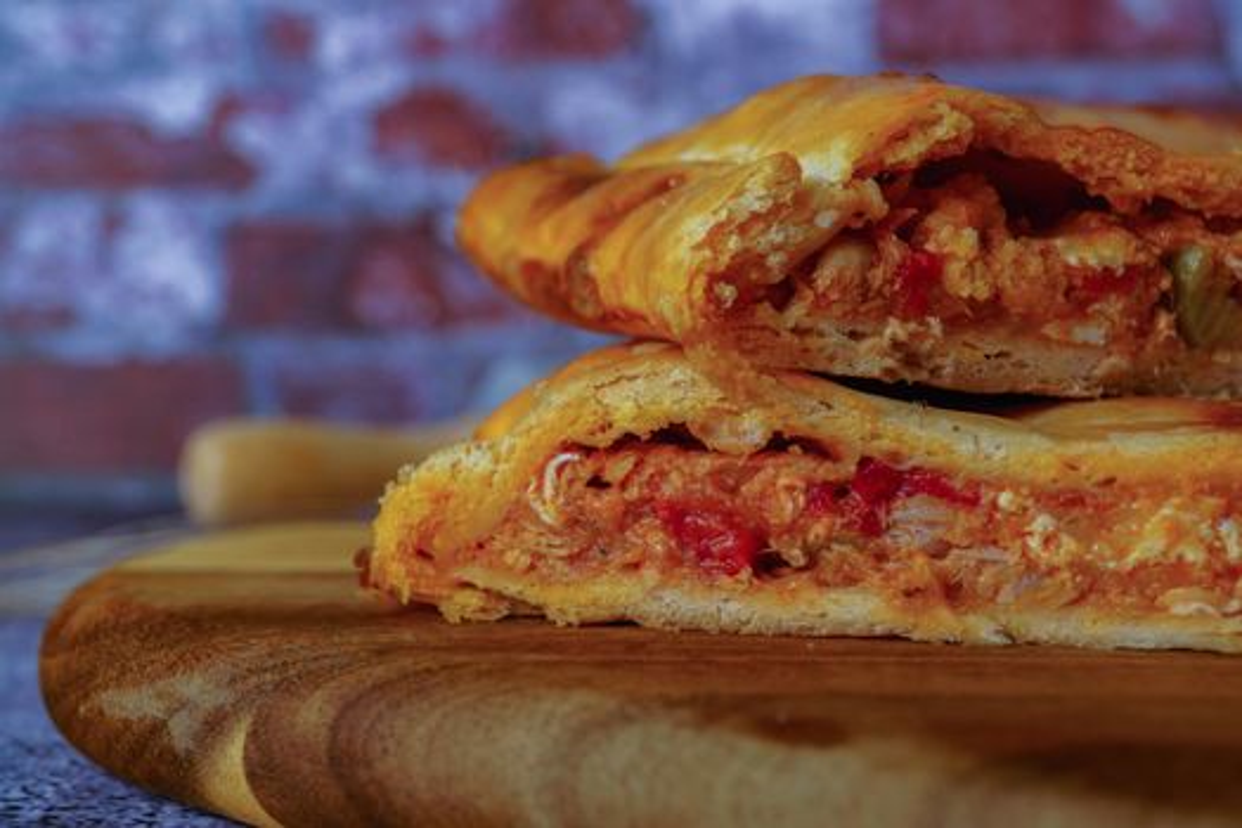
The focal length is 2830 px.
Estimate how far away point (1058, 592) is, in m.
0.404
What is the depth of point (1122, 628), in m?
0.401
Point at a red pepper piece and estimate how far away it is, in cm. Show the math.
Position in the image: (883, 493)
Opposite edges: (807, 500), (973, 488)
Size in pixels = √((973 - 807)² + (500 - 488)²) = 166 px
Physical size ≈ 2.4 cm
Depth = focal length · physical size / size in pixels = 2830 · 2.4 / 166 = 40.9 cm
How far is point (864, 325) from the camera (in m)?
0.410
